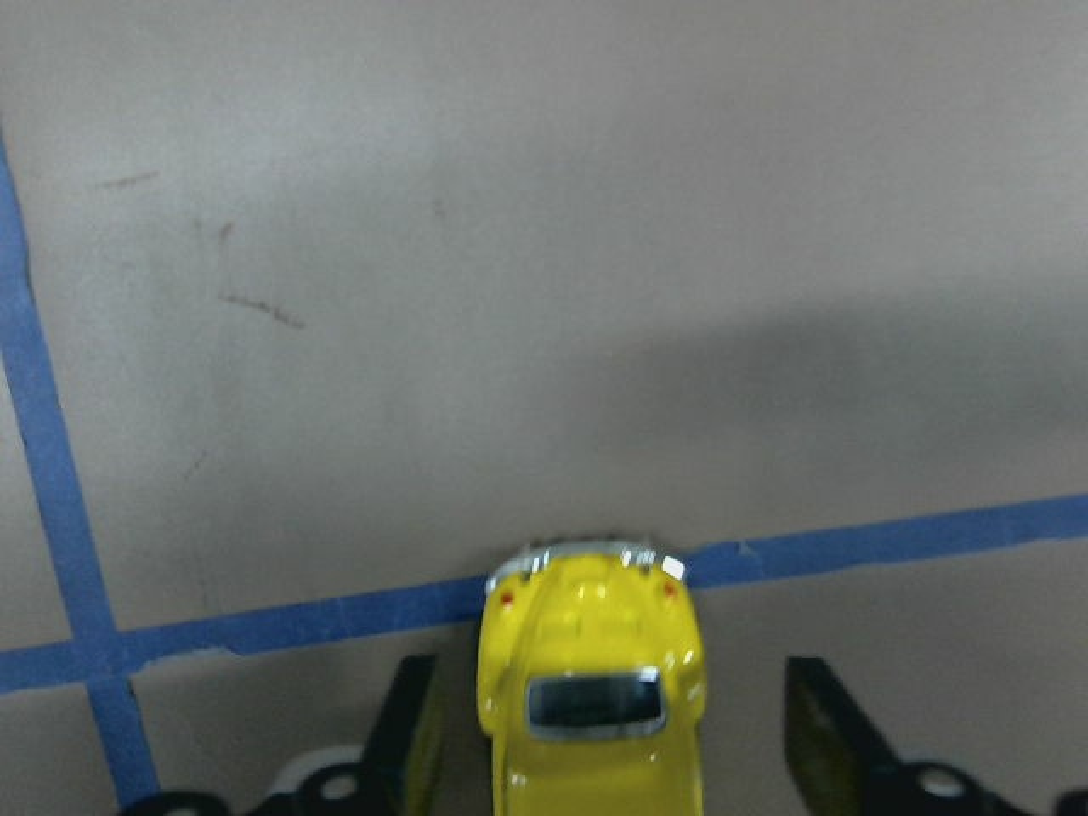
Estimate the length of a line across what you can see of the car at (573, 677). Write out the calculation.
True size ≈ 4.5 cm
Endpoints: (476, 677), (706, 677)
Apparent size = 706 − 476 = 230 px
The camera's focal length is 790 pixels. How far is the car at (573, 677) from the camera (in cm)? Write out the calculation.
Distance from the camera = focal length × true size ÷ apparent size = 790 × 4.5 ÷ 230 = 15.5 cm
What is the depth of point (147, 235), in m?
0.165
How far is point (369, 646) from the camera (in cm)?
17.7
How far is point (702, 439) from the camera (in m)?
0.171
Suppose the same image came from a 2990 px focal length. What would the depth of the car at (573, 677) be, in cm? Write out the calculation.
Distance from the camera = focal length × true size ÷ apparent size = 2990 × 4.5 ÷ 230 = 58.5 cm
